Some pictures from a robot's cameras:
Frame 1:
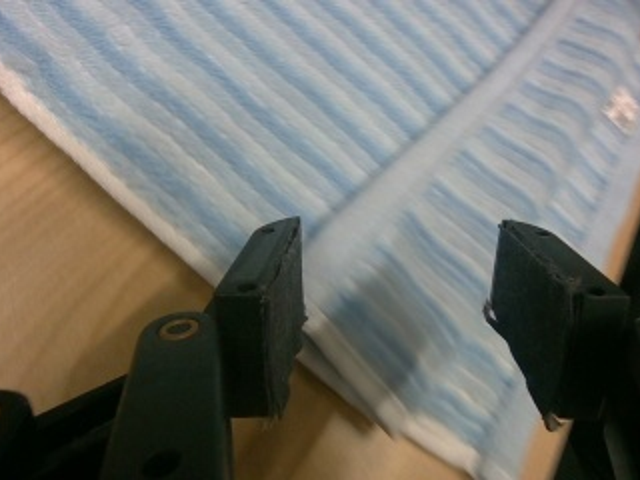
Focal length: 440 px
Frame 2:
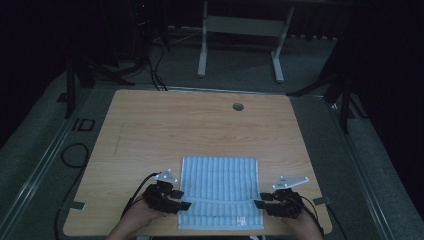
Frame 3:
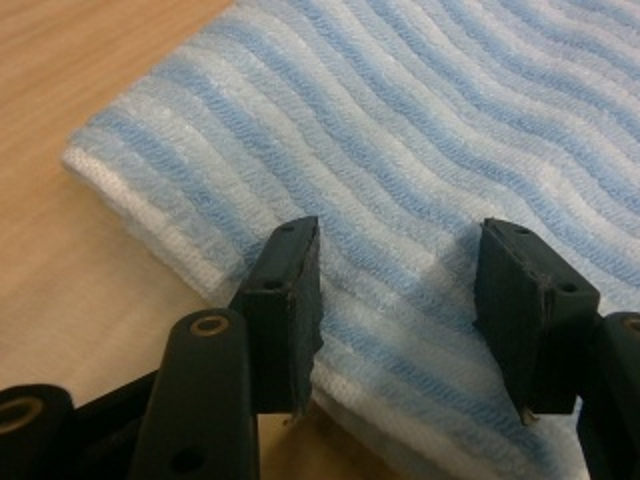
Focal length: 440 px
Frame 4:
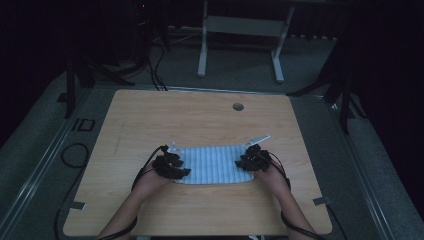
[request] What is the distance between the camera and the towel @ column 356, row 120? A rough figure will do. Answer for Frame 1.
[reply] 16 cm
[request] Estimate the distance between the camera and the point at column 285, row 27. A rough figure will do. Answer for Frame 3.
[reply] 12 cm
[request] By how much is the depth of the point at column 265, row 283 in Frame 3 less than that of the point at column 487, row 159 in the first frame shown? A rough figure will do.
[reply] 10 cm
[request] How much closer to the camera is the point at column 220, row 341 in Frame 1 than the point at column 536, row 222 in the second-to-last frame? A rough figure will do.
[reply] 3 cm
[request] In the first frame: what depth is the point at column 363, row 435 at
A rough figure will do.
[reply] 12 cm
